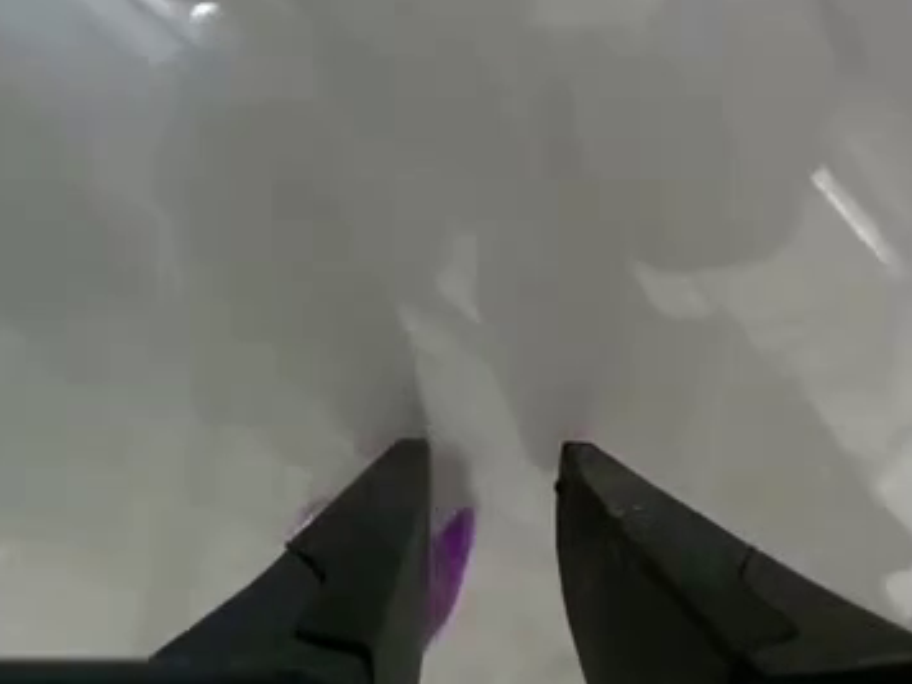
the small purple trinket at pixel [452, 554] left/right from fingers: left by 8 millimeters
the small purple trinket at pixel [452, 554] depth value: 119 millimeters
